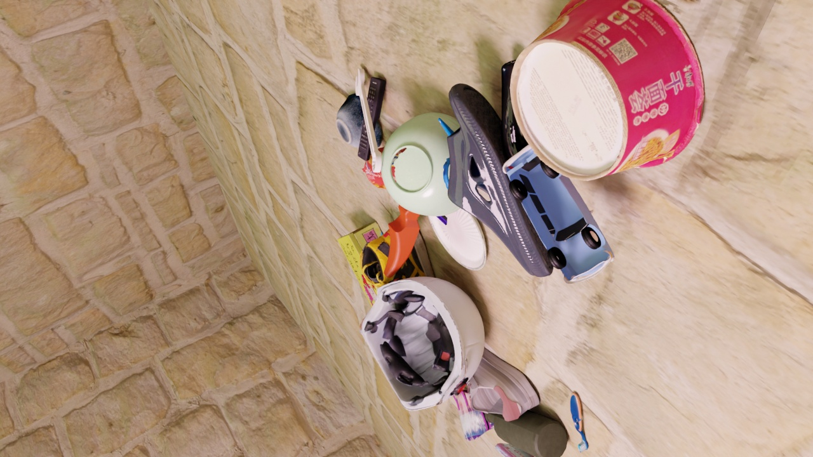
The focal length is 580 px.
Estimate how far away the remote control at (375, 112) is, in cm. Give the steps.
Edges: (381, 77), (367, 161)
True size across the line of sight ≈ 14.1 cm
Size in the image = √((381 − 367)² + (161 − 77)²) = 85 px
Depth = focal length × true size / size in the image = 580 × 14.1 / 85 = 96.2 cm
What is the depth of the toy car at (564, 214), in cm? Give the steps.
Edges: (522, 150), (592, 276)
True size across the line of sight ≈ 15.3 cm
Size in the image = √((592 − 522)² + (276 − 150)²) = 144 px
Depth = focal length × true size / size in the image = 580 × 15.3 / 144 = 61.6 cm
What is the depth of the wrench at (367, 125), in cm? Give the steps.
Edges: (358, 68), (377, 173)
True size across the line of sight ≈ 16.7 cm
Size in the image = √((377 − 358)² + (173 − 68)²) = 107 px
Depth = focal length × true size / size in the image = 580 × 16.7 / 107 = 90.5 cm
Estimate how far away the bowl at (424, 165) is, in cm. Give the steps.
Edges: (427, 112), (427, 216)
True size across the line of sight ≈ 14.5 cm
Size in the image = 216 − 112 = 104 px
Depth = focal length × true size / size in the image = 580 × 14.5 / 104 = 80.9 cm
